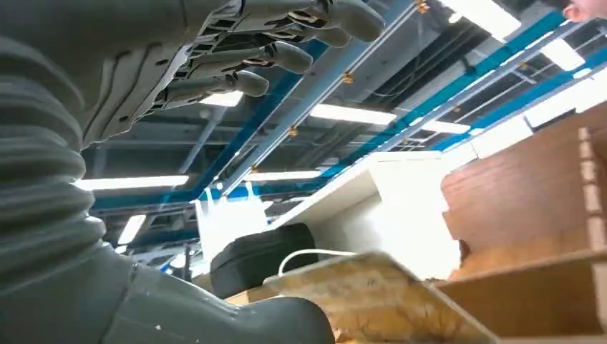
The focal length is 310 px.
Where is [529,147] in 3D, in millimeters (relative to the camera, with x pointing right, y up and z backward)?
(145, 20, -203)

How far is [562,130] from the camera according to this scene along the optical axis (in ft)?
0.628

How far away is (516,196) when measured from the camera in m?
0.211

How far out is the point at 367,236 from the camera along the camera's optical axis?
0.646m

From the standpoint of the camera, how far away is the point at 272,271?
674 millimetres

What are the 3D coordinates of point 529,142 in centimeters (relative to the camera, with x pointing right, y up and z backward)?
(14.5, 2.3, -20.3)

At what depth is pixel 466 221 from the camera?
0.234 metres

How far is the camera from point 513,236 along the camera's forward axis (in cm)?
21.5

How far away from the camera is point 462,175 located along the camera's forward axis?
9.15 inches

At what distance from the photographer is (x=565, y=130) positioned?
0.626ft

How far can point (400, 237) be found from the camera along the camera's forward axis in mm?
451
